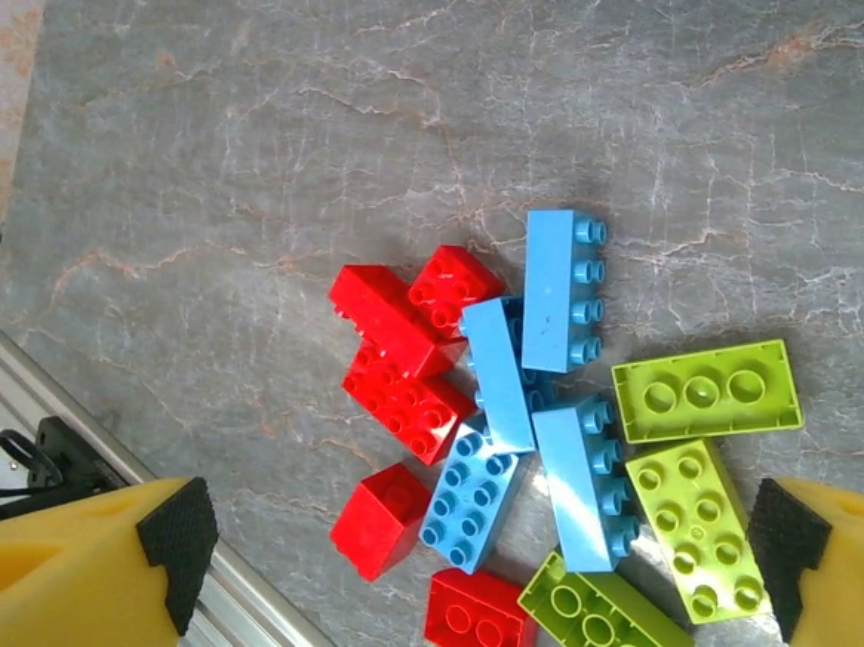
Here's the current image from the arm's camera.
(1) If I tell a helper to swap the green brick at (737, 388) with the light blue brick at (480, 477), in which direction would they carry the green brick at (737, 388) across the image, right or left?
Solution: left
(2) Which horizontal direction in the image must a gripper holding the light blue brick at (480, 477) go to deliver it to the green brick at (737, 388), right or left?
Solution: right
